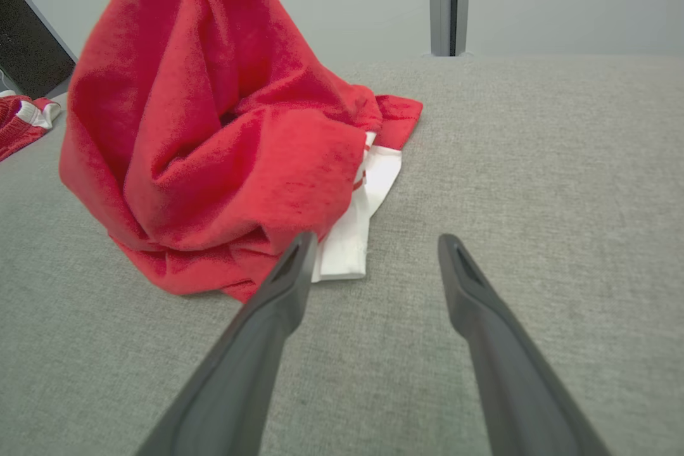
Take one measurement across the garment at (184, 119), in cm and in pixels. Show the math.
True span ≈ 12.0 cm
Edges: (84, 47), (332, 225)
Apparent span = sqrt((332 - 84)^2 + (225 - 47)^2) = 305 px
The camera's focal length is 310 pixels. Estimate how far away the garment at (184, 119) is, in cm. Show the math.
Distance = focal length * true span / apparent span = 310 * 12.0 / 305 = 12.2 cm
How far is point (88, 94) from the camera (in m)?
0.117
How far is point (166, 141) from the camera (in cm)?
11.4
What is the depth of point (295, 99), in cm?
15.4
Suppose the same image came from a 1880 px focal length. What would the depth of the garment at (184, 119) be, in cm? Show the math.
Distance = focal length * true span / apparent span = 1880 * 12.0 / 305 = 74.0 cm
